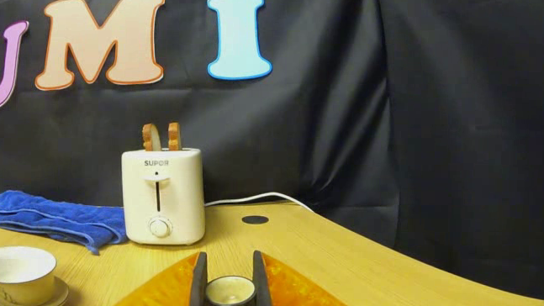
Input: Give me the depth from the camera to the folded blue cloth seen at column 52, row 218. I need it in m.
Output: It's roughly 0.353 m from the lens.
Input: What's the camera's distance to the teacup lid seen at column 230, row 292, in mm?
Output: Close to 118 mm.
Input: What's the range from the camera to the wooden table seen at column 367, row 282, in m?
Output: 0.276 m, roughly.
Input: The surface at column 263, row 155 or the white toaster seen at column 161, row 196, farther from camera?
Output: The surface at column 263, row 155 is further away.
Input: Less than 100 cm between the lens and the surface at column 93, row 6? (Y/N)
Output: Y.
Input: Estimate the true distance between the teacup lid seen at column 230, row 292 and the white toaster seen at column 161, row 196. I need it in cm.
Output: Approximately 30.6 cm.
